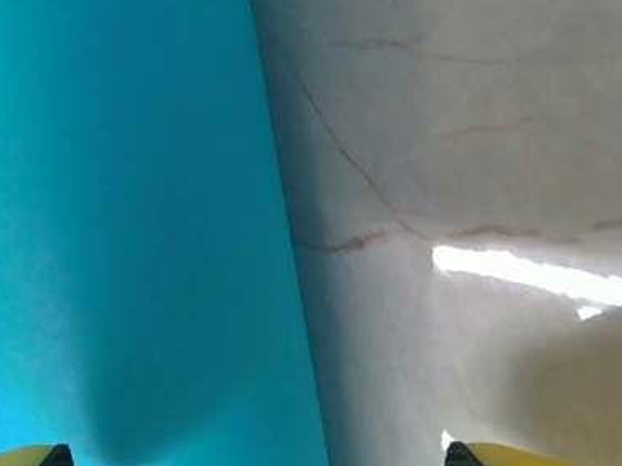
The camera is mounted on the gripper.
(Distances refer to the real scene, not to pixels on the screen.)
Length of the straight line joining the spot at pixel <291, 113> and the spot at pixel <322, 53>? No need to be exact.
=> 1 centimeter
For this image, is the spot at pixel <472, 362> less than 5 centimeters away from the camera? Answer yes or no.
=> no
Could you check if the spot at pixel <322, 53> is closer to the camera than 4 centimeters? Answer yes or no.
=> no
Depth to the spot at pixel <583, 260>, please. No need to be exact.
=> 8 centimeters
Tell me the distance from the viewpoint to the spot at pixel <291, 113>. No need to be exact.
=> 10 centimeters
